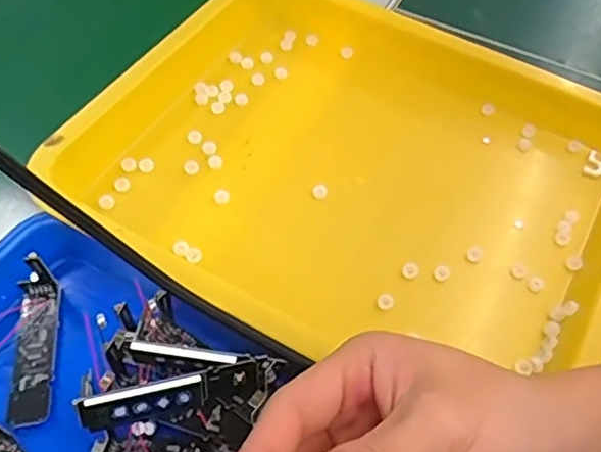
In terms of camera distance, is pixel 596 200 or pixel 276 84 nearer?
pixel 596 200

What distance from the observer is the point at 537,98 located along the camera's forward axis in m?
0.409

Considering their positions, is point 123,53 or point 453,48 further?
point 123,53

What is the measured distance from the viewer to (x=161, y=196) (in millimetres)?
386

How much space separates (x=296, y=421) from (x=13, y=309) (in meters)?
0.202

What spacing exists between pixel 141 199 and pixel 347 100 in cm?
15.6

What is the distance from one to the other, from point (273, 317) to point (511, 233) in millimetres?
165

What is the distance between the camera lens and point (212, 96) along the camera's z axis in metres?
0.433

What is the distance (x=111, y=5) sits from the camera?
2.329 ft

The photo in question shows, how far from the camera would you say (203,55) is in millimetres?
448

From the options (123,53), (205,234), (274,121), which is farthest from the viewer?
(123,53)

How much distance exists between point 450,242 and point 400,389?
172mm

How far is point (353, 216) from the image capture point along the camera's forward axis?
37.7 cm

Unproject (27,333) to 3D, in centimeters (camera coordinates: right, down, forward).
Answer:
(-14.1, 5.6, 32.8)

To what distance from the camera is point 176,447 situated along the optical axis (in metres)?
0.290

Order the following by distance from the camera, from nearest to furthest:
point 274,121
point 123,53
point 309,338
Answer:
point 309,338 → point 274,121 → point 123,53

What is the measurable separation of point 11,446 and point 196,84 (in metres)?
0.256

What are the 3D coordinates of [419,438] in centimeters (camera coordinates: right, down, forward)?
(3.7, 6.6, 18.8)

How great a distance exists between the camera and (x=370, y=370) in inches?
8.39

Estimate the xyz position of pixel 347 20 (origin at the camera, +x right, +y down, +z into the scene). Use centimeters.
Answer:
(3.6, -15.3, 45.7)

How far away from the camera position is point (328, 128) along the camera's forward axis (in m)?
0.417

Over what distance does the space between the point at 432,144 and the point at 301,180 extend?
9.6 cm

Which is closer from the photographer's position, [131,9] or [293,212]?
[293,212]
